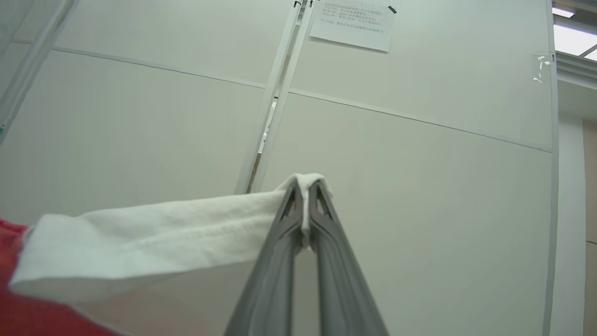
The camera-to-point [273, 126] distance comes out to 84.5 centimeters.
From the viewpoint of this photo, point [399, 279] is 71.4 centimeters away.
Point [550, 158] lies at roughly 82.9 centimeters from the camera.
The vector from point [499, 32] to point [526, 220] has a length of 79.9 centimeters.
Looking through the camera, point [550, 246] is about 75.0 centimeters away.
